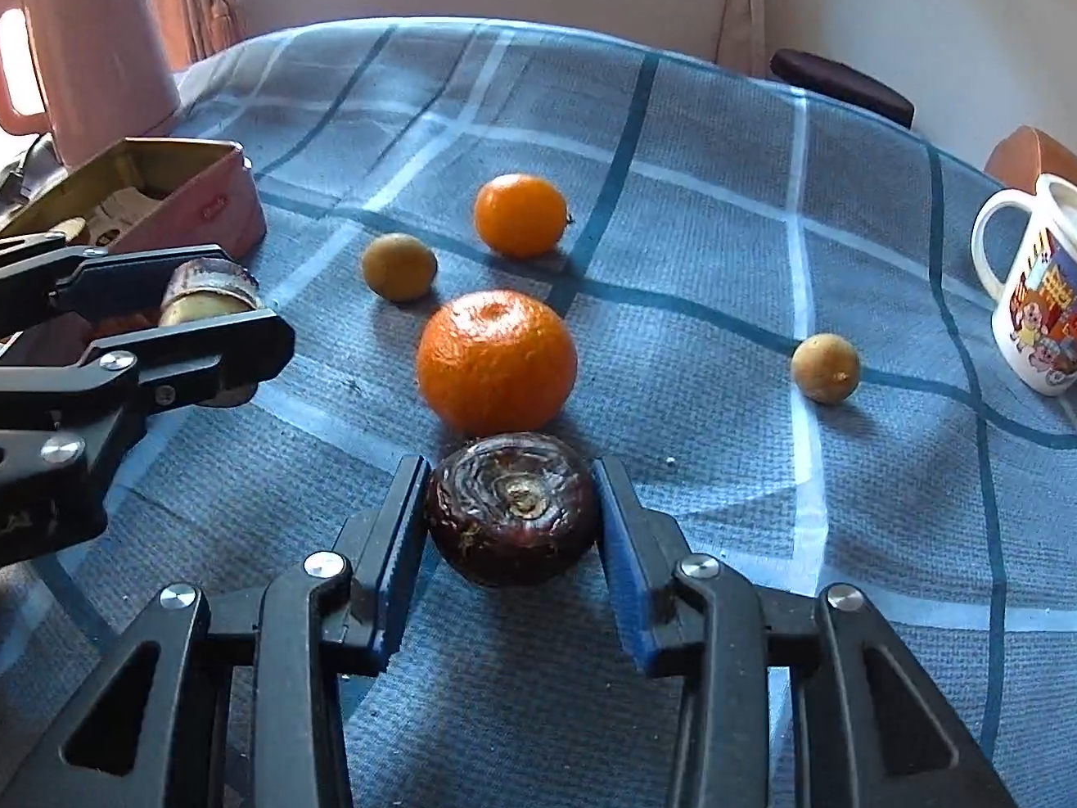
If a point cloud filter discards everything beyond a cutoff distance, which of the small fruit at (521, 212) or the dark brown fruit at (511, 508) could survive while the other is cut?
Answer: the dark brown fruit
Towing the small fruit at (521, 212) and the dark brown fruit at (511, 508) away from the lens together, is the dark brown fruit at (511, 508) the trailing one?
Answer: yes
